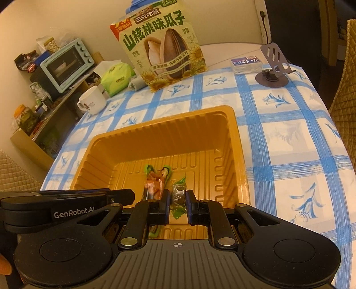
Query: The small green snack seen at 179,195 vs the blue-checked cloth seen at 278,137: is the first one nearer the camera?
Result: yes
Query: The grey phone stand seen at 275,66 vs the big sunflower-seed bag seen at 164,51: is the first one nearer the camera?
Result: yes
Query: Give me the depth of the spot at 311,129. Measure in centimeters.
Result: 22.1 centimeters
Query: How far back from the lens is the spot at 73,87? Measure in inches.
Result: 37.3 inches
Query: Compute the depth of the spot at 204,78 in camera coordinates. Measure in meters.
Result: 0.434 meters
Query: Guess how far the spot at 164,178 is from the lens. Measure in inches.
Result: 10.0 inches
